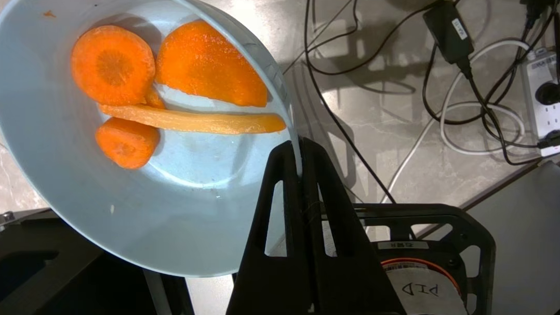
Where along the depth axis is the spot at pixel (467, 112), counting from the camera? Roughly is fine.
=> 74 cm
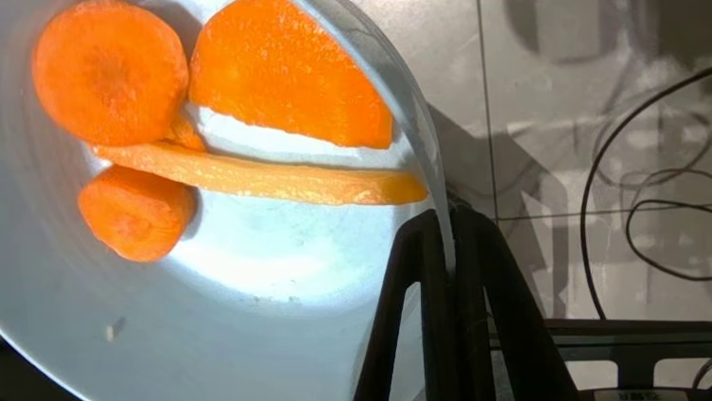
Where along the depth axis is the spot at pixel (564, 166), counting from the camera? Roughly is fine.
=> 77 cm
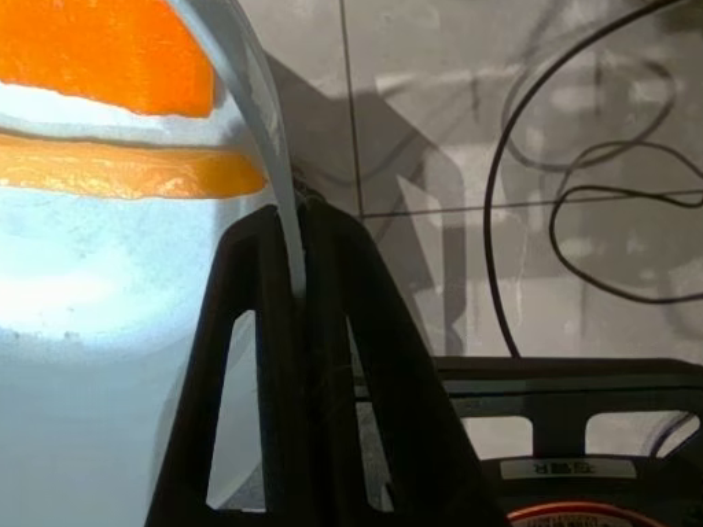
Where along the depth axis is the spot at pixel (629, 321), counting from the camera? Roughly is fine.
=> 89 cm
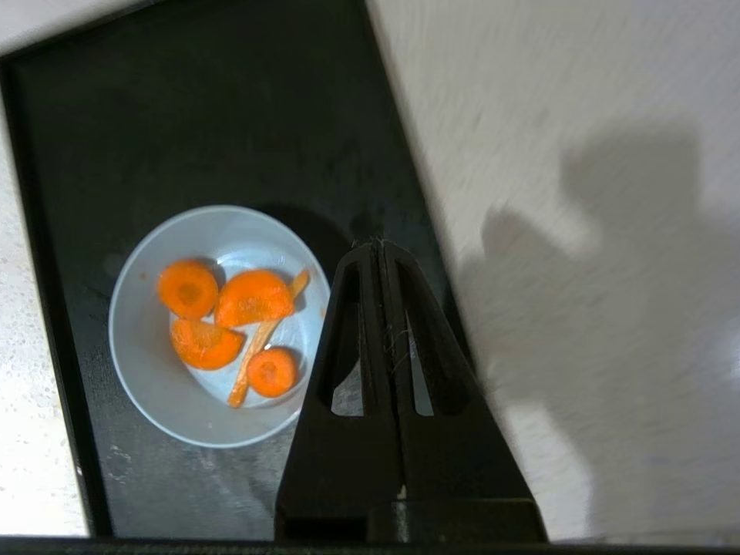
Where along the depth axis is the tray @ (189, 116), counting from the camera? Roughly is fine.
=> 31 cm
